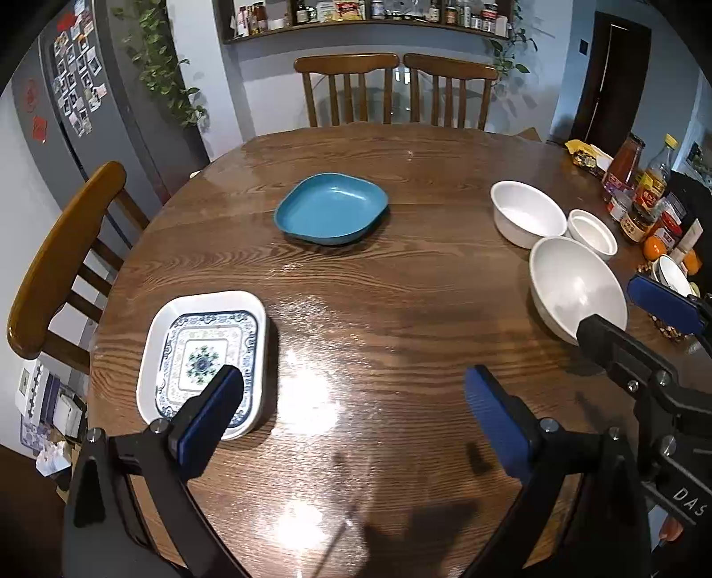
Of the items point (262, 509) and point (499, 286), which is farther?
point (499, 286)

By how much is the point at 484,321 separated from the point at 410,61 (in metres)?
1.116

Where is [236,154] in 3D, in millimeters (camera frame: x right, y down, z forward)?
(-264, -300, 501)

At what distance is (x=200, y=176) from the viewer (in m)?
0.461

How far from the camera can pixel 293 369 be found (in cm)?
23.3

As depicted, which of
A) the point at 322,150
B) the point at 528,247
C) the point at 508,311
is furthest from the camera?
the point at 322,150

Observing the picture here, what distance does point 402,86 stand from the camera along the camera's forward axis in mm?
1013

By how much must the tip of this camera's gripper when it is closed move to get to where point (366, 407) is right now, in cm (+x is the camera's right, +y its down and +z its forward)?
(0.7, 6.2, 8.2)

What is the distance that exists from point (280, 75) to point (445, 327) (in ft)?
4.516

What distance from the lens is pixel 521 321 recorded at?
0.818ft

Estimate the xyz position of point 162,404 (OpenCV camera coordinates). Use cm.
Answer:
(-19.0, 11.1, 19.9)

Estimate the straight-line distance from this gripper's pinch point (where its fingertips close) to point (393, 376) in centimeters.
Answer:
10.9

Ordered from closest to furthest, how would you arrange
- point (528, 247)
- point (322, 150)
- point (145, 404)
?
point (145, 404) → point (528, 247) → point (322, 150)

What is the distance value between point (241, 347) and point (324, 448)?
119mm

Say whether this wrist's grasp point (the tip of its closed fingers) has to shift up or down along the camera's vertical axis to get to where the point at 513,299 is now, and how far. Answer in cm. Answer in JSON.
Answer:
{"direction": "up", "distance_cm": 2.5}

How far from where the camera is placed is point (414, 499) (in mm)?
163

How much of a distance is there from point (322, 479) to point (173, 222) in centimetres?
43.9

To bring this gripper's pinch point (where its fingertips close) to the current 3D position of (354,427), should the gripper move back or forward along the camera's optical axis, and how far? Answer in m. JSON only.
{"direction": "forward", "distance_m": 0.072}

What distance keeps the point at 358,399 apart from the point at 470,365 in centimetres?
10.5

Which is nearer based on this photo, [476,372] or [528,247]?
[476,372]

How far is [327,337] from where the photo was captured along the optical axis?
25.1 cm

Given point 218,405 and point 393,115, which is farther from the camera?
point 393,115

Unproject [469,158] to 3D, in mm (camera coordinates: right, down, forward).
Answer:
(214, -254, 444)

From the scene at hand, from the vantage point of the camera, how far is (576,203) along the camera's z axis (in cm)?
37.4

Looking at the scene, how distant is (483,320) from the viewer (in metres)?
0.253

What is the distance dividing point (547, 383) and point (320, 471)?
224mm

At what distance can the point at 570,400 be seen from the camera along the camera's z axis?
194 mm
